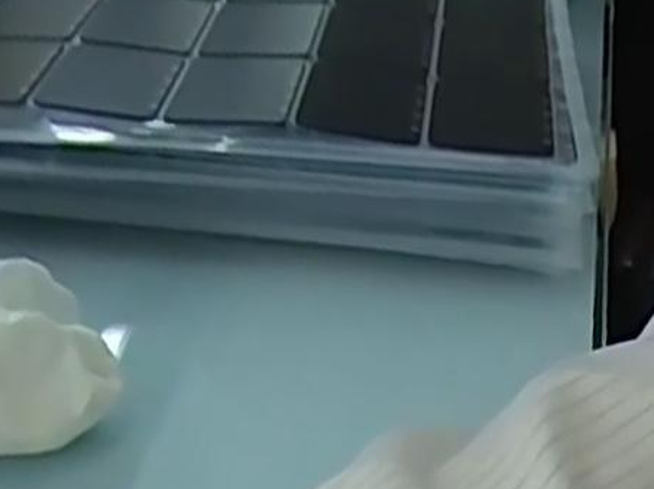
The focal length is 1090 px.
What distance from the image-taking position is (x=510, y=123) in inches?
17.81

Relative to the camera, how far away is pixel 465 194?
41.8cm

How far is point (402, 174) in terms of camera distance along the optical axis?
0.42 m

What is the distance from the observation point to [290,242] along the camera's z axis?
1.433 feet

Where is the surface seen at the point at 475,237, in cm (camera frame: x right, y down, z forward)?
(5.9, -0.3, 42.7)

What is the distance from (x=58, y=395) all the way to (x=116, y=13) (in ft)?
0.72

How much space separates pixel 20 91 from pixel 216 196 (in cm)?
9.3

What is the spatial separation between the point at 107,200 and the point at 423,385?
0.15 metres

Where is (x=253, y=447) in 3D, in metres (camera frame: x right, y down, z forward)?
(-0.033, 0.092, 0.493)

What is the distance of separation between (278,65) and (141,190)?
0.08 metres

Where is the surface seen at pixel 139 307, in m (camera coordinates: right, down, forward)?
(-0.080, 0.027, 0.470)

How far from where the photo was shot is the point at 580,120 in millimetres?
437

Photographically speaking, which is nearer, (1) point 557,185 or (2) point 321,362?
(1) point 557,185

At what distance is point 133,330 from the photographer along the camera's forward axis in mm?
475

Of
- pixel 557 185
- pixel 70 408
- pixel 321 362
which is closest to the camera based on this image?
pixel 70 408

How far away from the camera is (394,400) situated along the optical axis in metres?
0.47

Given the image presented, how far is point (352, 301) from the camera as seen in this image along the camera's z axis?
1.470ft

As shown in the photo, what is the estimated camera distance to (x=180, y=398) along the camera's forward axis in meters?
0.49

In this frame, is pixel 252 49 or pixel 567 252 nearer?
pixel 567 252

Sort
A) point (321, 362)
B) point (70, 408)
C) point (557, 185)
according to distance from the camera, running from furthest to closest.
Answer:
point (321, 362) → point (557, 185) → point (70, 408)

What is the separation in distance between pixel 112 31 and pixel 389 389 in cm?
20.2

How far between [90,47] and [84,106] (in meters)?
0.06

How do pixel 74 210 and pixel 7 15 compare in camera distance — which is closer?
pixel 74 210
